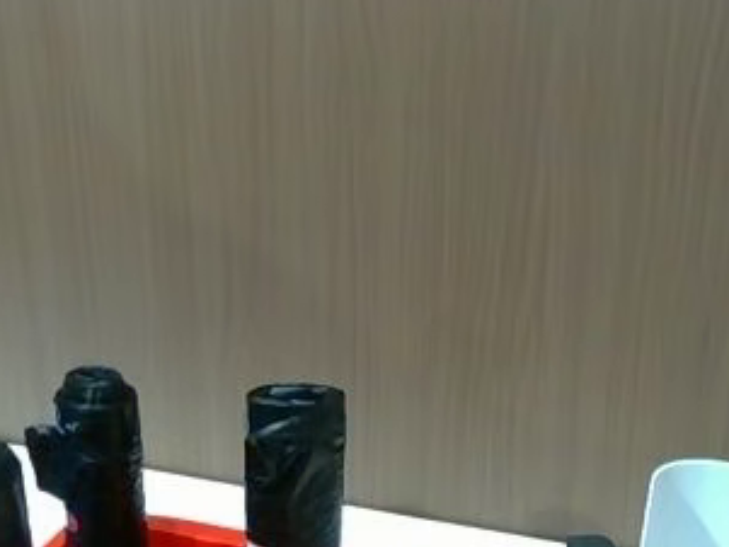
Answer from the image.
how far is pixel (521, 18) from pixel (8, 129) in real life
(in cm)
=> Estimated: 35.7 centimeters.
depth from camera for pixel (8, 129)
(in cm)
=> Around 65.3 centimeters.
Checking: how far is pixel (449, 6) from my camera right now, in cm?
=> Depth: 54.4 centimeters.
Say the depth of pixel (582, 52). (in cm)
=> Around 53.1 centimeters.
depth from camera for pixel (521, 18)
(in cm)
=> Close to 53.5 centimeters.
